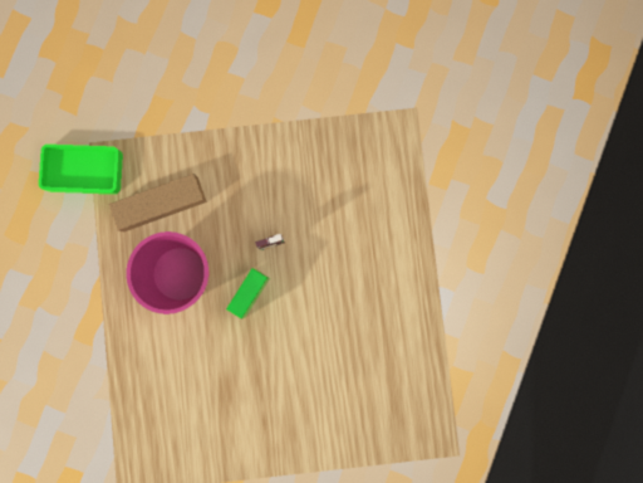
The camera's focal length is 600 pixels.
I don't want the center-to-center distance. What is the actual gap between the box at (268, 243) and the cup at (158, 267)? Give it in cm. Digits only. 6
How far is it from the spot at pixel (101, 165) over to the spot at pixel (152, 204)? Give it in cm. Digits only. 9
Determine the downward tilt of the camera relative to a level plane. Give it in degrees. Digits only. 86
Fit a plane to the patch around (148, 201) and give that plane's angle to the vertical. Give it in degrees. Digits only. 90
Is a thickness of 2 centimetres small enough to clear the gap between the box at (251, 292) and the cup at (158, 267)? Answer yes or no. yes
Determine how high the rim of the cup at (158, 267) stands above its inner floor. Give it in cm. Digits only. 6
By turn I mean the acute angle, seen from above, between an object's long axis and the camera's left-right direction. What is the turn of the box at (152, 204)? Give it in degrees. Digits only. 20
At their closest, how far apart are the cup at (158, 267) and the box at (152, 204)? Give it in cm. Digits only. 3
